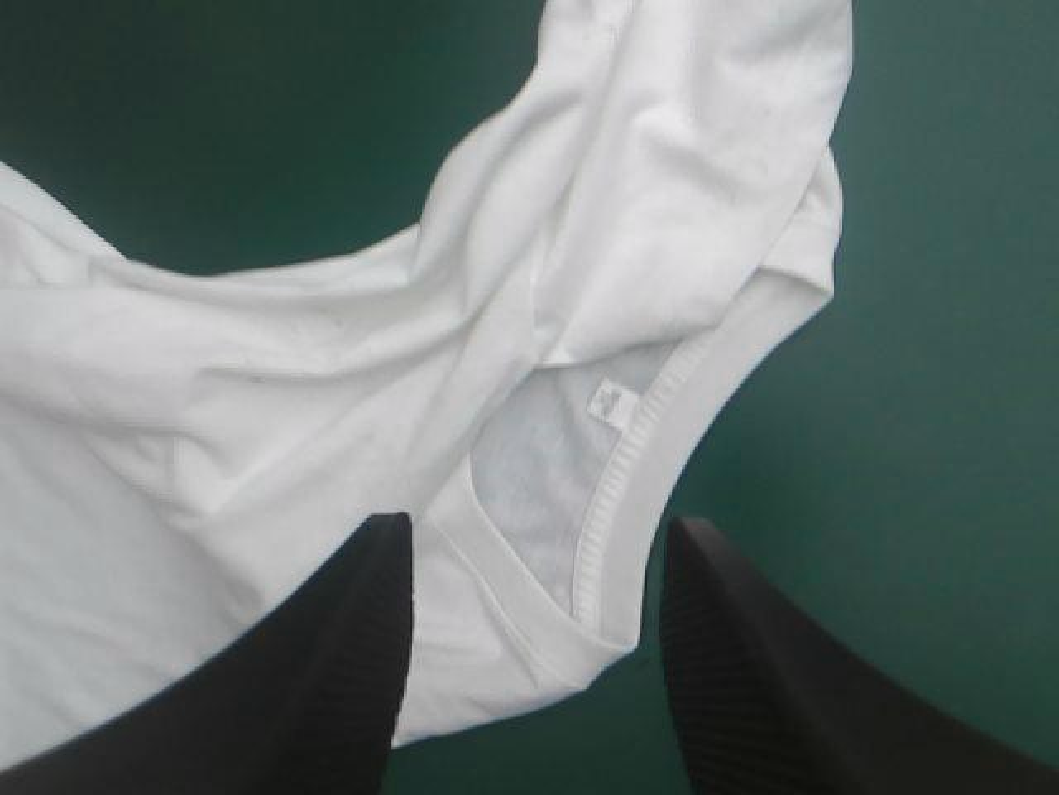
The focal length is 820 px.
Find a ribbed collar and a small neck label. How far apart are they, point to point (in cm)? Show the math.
Ribbed collar: pixel (637, 487), depth ≈ 30.3 cm
Small neck label: pixel (613, 399), depth ≈ 30.8 cm
Difference across the image ≈ 3.3 cm
Depth difference = 30.8 - 30.3 = 0.5 cm
Straight-line distance = sqrt(difference across the image^2 + depth difference^2) = sqrt(3.3^2 + 0.5^2) = 3.3 cm
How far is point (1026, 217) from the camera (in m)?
0.285
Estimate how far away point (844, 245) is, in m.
0.297
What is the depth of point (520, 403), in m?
0.313
